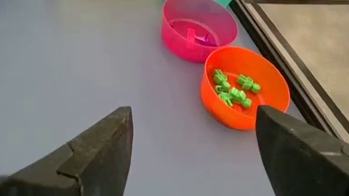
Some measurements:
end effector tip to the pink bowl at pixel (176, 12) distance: 37.9 centimetres
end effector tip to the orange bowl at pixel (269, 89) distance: 33.1 centimetres
